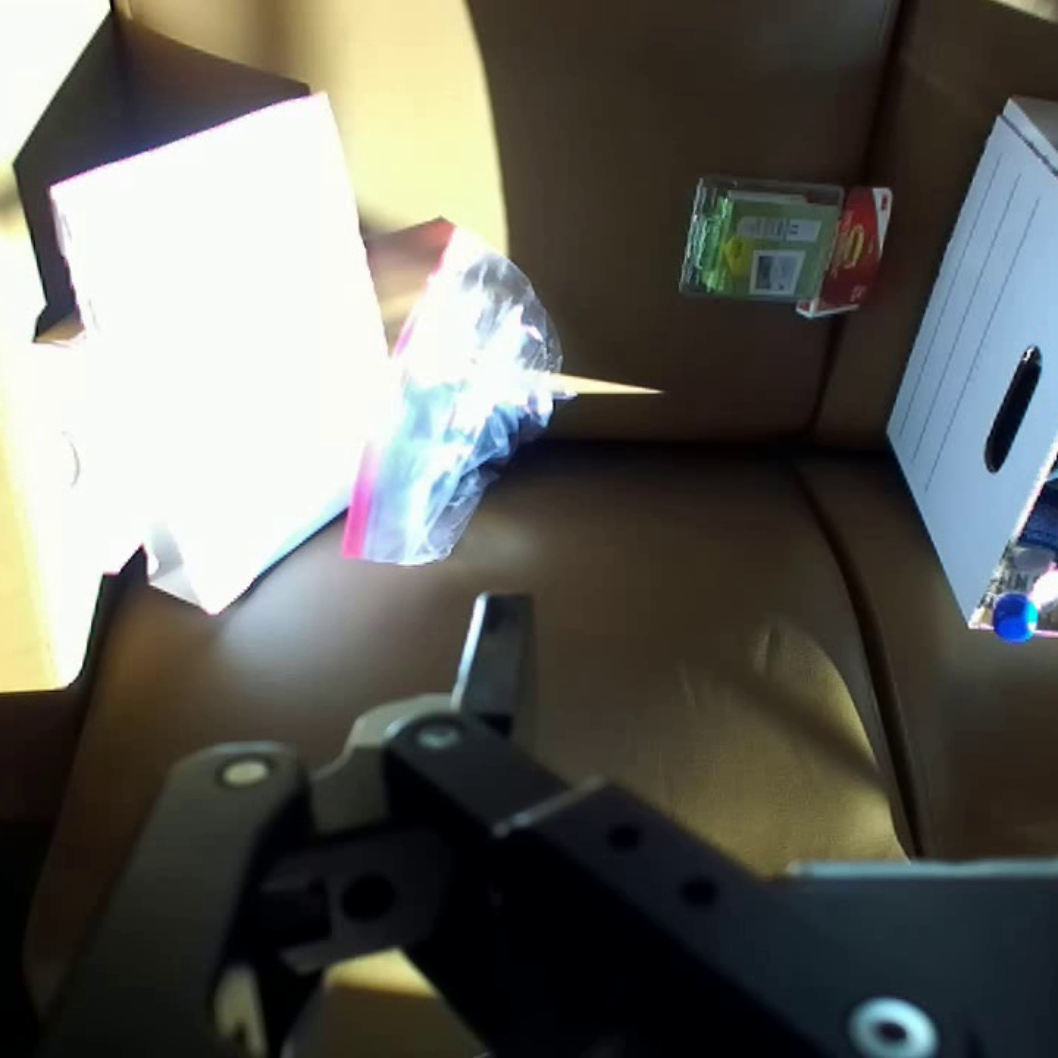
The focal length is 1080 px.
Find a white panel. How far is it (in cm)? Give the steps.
Pixel: (229, 337)
Opposite edges: (196, 129), (264, 571)
Apparent size = √((264 - 196)² + (571 - 129)²) = 447 px
Actual size ≈ 31.1 cm
Distance = focal length · actual size / apparent size = 1080 · 31.1 / 447 = 75.1 cm
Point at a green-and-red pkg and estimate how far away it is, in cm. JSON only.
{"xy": [764, 244], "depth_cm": 90.3}
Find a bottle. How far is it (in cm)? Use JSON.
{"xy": [1035, 560], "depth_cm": 87.7}
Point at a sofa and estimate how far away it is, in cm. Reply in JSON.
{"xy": [669, 661], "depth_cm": 82.0}
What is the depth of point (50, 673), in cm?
71.6
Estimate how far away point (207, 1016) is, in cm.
7.8
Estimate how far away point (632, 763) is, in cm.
75.8
